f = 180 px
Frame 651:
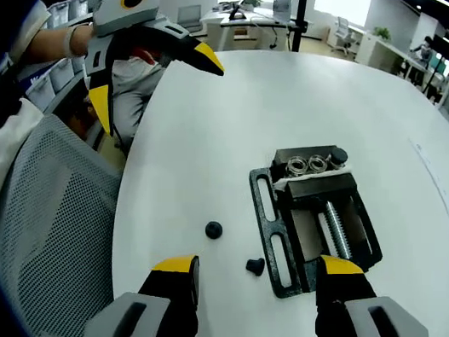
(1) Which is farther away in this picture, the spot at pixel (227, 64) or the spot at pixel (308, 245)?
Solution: the spot at pixel (227, 64)
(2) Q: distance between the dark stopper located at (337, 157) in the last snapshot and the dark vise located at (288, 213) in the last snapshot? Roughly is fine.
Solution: 8 centimeters
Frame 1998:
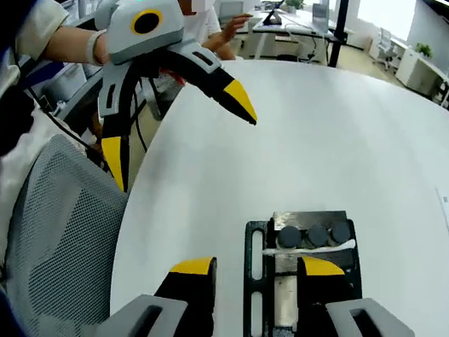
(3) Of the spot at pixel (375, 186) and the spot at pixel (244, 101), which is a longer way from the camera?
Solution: the spot at pixel (375, 186)
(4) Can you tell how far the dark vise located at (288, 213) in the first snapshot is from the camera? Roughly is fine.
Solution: 17 centimeters
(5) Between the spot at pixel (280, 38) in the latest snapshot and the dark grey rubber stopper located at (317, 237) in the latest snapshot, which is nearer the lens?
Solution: the dark grey rubber stopper located at (317, 237) in the latest snapshot
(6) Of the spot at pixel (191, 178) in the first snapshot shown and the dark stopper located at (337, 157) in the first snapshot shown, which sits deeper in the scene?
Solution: the spot at pixel (191, 178) in the first snapshot shown
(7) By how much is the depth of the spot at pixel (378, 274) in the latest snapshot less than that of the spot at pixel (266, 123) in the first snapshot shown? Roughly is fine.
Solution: 15 centimeters
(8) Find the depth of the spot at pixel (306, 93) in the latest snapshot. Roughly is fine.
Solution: 36 centimeters
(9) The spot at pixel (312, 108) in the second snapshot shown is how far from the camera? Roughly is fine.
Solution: 32 centimeters
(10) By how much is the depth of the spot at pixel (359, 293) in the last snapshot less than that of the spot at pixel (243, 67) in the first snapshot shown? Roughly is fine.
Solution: 30 centimeters
